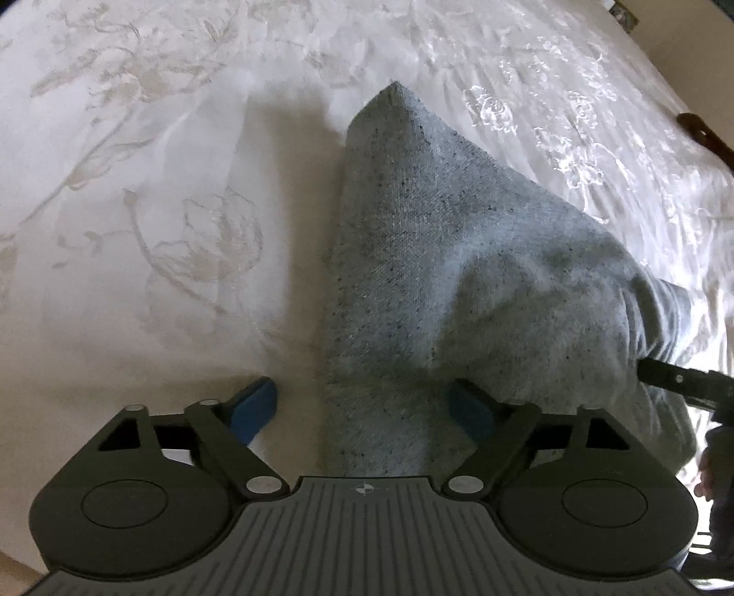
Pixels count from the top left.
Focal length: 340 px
Where along the depth axis is point 325,323, counting from the camera?
a. 0.30 m
b. 1.23 m
c. 0.60 m
d. 0.14 m
d. 0.14 m
Between point 156,376 and point 471,106, which is further from where the shot was taken?
a. point 471,106
b. point 156,376
a. point 471,106
Tell me the distance between point 325,323 and point 177,292.
a. 0.07 m
b. 0.26 m
c. 0.13 m
a. 0.07 m
